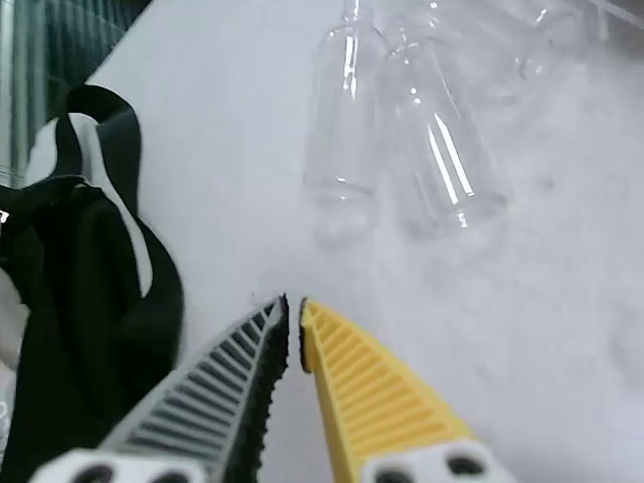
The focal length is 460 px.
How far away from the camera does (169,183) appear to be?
1.220 feet

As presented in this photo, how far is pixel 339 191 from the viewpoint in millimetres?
279

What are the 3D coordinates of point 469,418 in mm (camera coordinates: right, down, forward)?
(77, 88, 224)

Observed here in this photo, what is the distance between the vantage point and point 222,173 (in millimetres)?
339

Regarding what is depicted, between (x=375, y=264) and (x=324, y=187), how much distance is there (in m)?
0.061

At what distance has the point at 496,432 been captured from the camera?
0.216 m

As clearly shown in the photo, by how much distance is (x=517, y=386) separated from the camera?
21.5 cm

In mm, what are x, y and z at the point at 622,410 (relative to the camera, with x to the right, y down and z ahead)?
(130, 73, 192)

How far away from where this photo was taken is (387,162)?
0.264m

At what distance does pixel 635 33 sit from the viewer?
0.667 feet

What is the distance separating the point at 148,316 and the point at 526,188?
252 mm

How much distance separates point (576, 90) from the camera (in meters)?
0.215

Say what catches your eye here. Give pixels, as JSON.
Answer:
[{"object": "black strap", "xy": [90, 301]}]

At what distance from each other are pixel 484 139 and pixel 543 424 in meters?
0.138

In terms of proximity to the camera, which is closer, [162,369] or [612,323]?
[612,323]

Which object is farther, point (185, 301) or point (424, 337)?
point (185, 301)

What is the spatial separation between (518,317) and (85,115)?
41.4 centimetres
